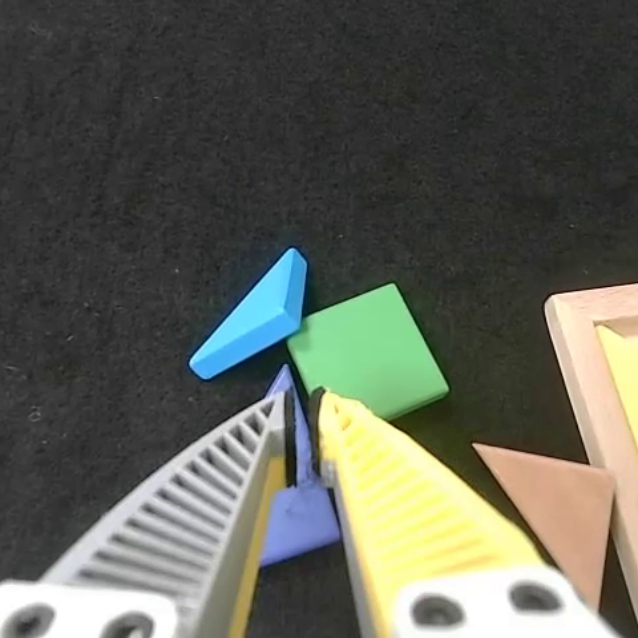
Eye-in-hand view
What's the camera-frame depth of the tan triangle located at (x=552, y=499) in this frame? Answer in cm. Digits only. 15.6
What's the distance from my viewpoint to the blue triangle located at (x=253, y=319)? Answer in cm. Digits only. 16.5
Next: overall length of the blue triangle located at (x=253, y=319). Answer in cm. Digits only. 4.0
